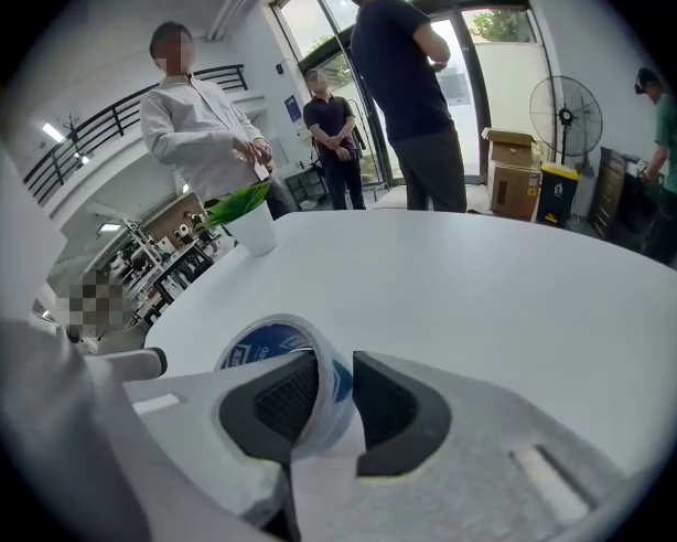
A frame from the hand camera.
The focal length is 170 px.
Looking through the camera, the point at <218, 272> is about 0.417 metres away.
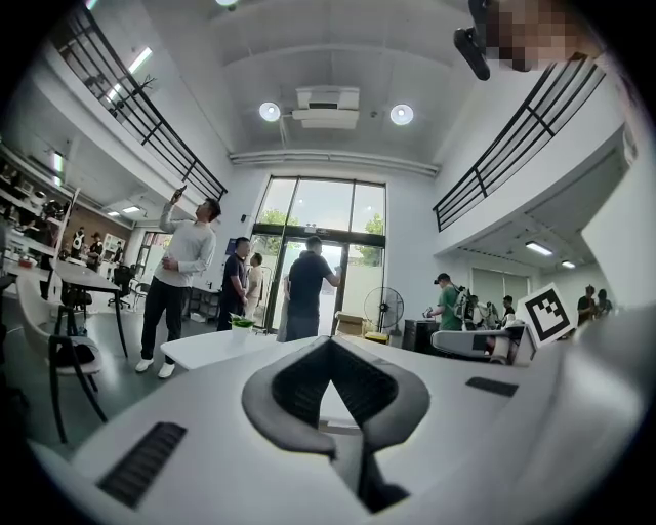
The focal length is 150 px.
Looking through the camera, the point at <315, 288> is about 1.575 metres away.
